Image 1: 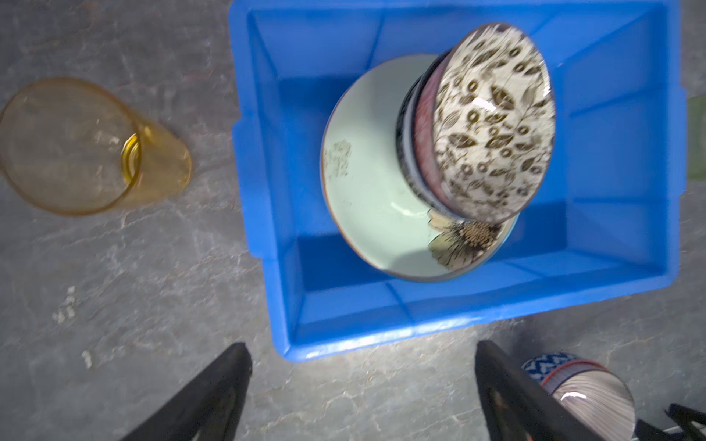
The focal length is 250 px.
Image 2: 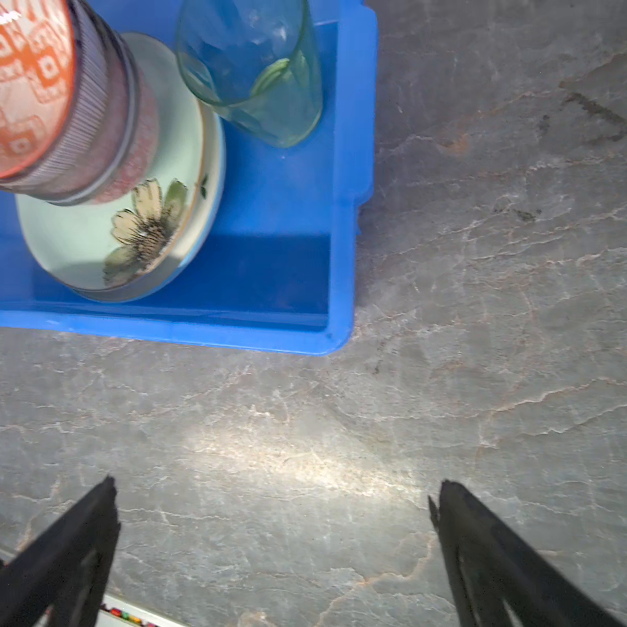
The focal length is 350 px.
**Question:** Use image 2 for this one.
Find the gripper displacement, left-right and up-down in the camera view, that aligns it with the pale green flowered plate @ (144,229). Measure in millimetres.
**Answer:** left by 106 mm and up by 8 mm

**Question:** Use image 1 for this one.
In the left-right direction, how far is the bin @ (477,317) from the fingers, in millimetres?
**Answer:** right by 100 mm

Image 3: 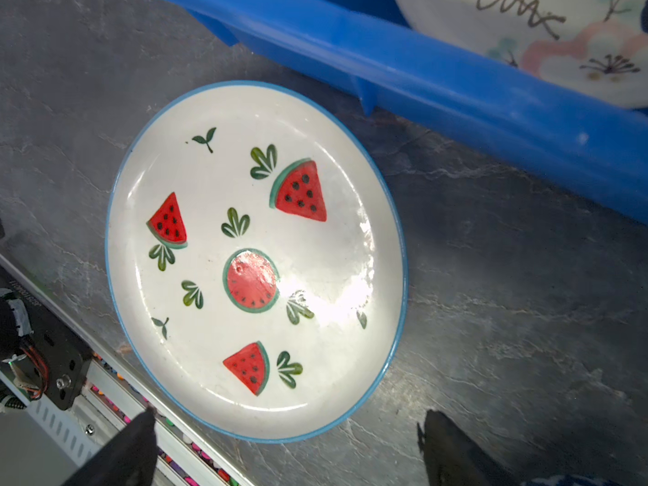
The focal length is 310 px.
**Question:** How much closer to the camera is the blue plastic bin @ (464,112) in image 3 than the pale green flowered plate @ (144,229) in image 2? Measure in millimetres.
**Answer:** 200 mm

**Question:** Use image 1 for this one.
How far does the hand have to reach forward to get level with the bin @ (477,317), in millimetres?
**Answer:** 85 mm

